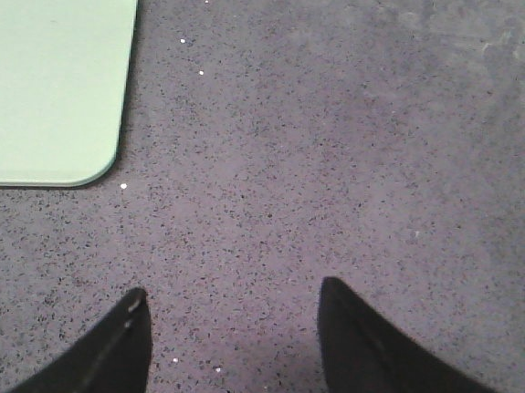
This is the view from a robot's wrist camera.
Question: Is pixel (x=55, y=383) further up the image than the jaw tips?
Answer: no

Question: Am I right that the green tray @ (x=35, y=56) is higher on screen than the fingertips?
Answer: yes

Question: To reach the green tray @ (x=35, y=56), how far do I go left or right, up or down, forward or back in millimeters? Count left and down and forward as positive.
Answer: [189, -43, 345]

